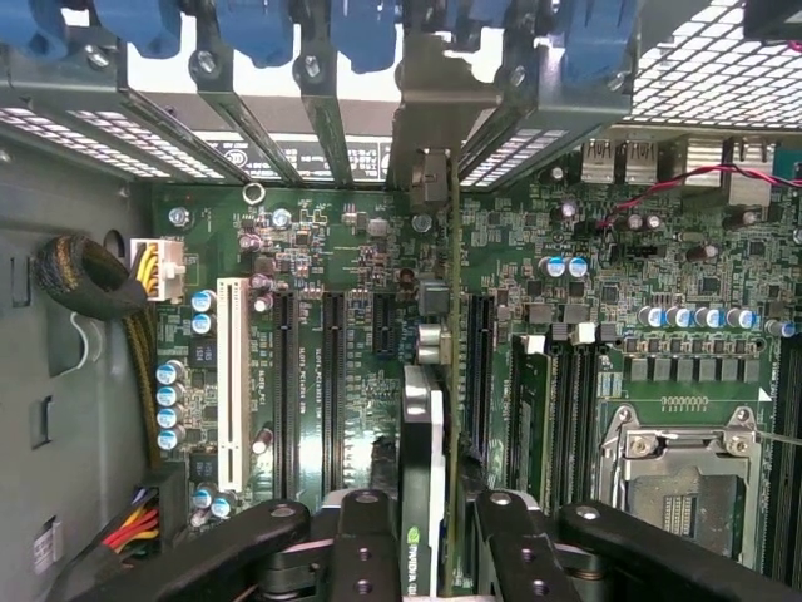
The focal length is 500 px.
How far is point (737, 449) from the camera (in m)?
0.22
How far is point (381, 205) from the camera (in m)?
0.21
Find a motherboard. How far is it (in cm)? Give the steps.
Position in the image: (614, 366)
Endpoints: (160, 360), (777, 379)
Apparent size = √((777 - 160)² + (379 - 360)²) = 617 px
Real size ≈ 27.2 cm
Depth = focal length · real size / apparent size = 500 · 27.2 / 617 = 22.0 cm
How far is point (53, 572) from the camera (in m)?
0.15
